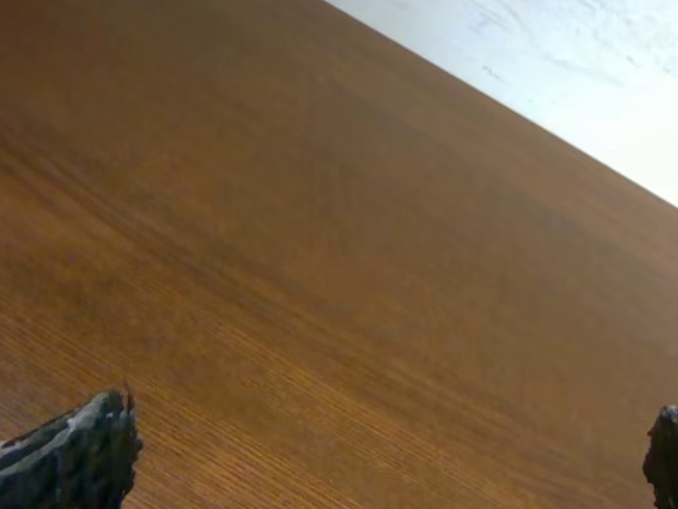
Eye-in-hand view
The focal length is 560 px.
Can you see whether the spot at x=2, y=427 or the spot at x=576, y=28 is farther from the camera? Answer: the spot at x=576, y=28
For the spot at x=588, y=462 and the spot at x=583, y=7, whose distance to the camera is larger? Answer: the spot at x=583, y=7
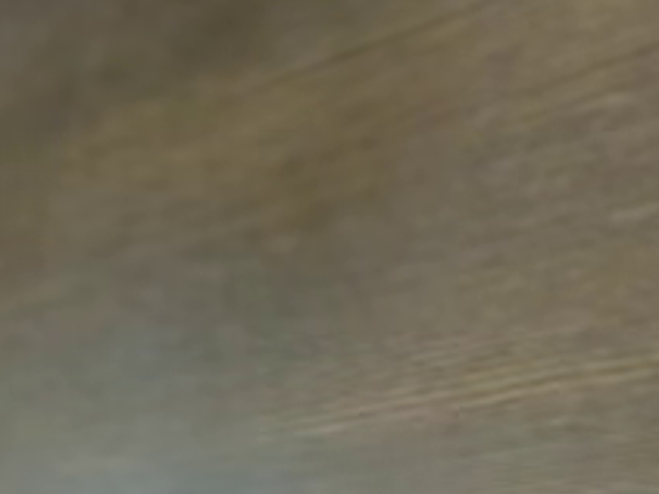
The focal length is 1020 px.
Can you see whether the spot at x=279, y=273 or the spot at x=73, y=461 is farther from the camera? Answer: the spot at x=73, y=461
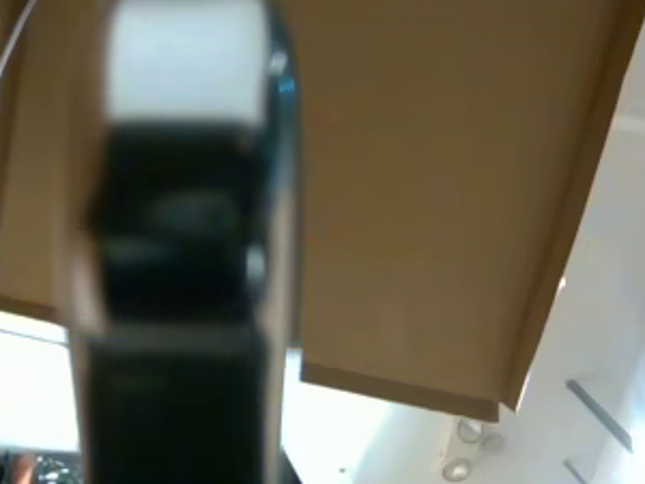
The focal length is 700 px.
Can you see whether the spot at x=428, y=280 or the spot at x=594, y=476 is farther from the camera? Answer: the spot at x=594, y=476
